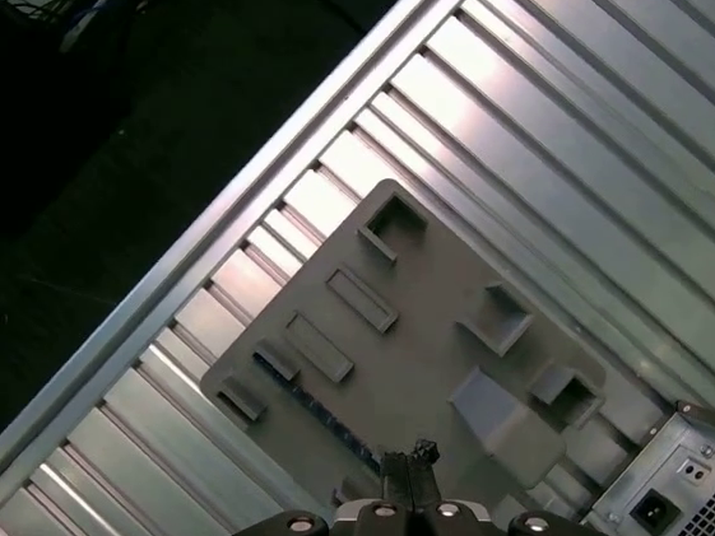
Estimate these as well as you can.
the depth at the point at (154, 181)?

1188 millimetres.

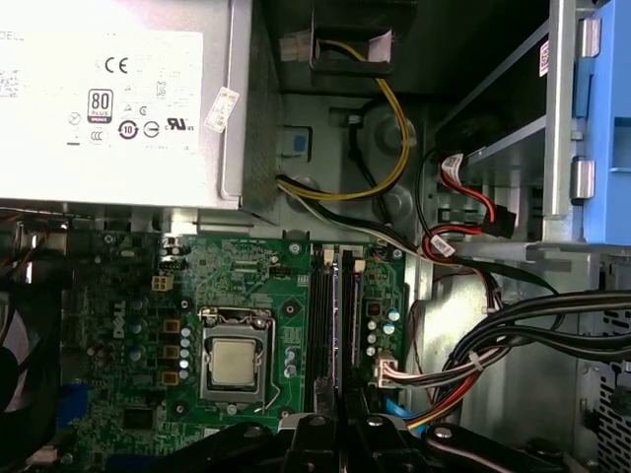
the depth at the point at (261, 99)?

174 millimetres.

